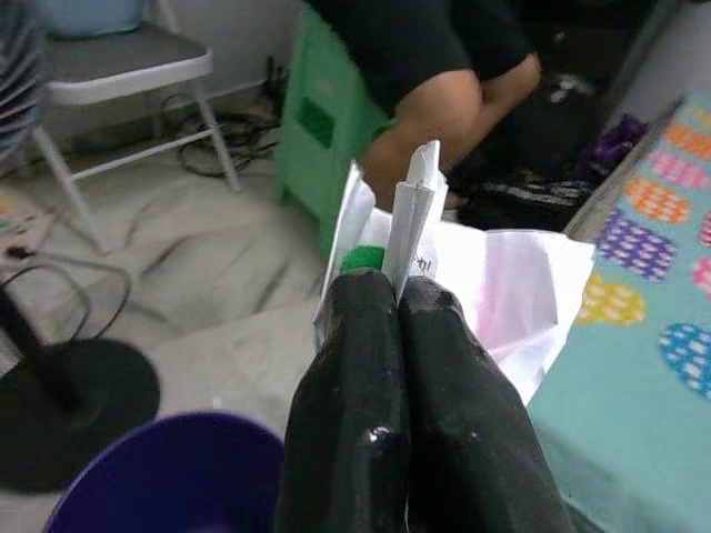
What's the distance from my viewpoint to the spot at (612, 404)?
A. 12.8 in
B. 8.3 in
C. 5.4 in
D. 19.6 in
D
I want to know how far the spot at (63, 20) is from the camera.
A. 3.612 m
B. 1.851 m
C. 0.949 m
C
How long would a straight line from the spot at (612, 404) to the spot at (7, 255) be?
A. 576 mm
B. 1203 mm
B
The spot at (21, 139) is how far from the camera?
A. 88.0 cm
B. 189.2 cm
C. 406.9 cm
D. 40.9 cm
D
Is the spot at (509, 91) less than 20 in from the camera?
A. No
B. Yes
A
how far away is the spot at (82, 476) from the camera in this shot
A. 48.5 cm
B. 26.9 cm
A
